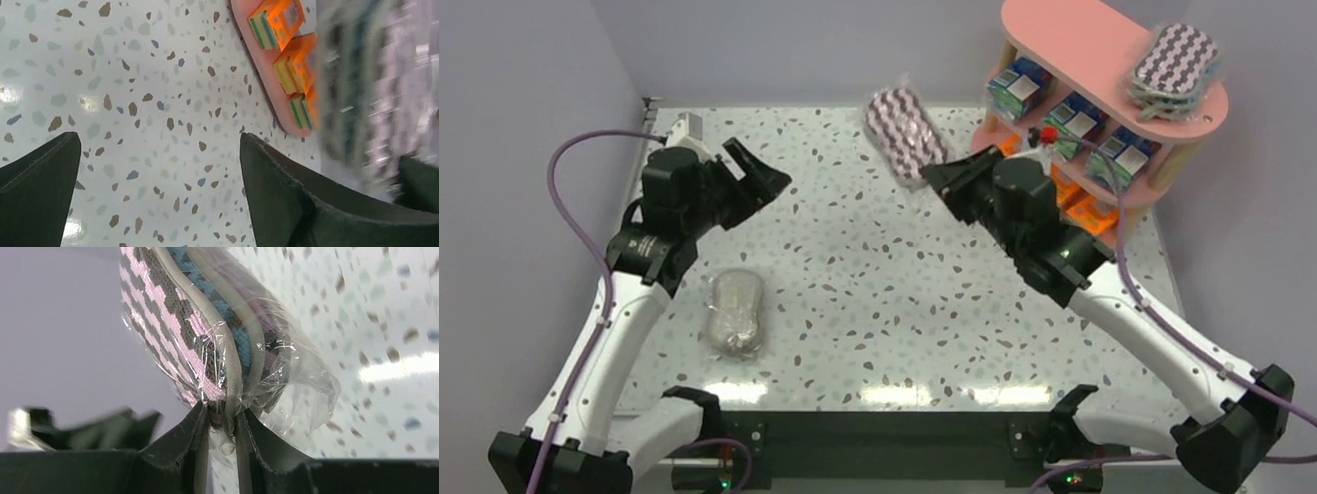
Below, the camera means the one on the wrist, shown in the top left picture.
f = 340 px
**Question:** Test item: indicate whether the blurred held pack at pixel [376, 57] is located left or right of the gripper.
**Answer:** right

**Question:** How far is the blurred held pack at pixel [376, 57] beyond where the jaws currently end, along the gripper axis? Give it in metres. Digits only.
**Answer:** 0.087

